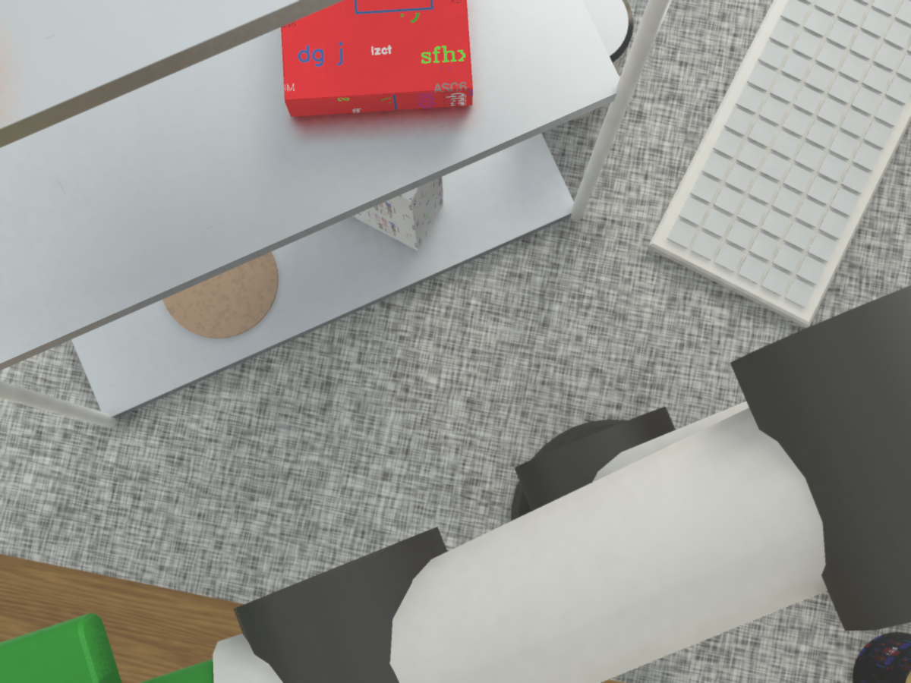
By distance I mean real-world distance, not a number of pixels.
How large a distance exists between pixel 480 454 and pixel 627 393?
0.12 meters

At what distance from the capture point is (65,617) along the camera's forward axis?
5.477 feet

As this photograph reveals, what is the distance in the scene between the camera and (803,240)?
1015 mm

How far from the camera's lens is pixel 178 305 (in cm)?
100.7

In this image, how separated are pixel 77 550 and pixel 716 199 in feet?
1.73

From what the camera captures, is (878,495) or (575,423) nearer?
(878,495)

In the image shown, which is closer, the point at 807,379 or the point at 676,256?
the point at 807,379

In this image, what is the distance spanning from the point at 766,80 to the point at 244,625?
1.946ft

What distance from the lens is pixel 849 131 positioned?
1026mm

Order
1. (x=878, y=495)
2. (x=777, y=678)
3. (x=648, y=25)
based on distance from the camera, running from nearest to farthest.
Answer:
(x=878, y=495) < (x=648, y=25) < (x=777, y=678)

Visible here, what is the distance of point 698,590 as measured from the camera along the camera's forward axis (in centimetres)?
57.1

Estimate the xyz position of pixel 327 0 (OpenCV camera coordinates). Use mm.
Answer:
(-41, -110, 451)

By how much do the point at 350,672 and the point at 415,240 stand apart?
41.2 centimetres

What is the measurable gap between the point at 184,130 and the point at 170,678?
0.28 metres

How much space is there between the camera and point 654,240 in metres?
1.02

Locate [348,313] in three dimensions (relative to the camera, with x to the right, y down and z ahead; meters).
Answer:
(-0.078, -0.020, 1.018)

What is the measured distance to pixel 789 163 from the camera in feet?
3.36

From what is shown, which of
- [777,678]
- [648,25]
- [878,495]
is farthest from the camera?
[777,678]

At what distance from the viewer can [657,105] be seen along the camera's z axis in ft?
3.43

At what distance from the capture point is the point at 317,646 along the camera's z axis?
24.97 inches

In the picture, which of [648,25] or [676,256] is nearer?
[648,25]

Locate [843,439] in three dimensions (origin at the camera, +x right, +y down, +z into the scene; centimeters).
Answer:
(14.6, 3.7, 52.7)

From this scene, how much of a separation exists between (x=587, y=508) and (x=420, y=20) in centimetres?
26.9
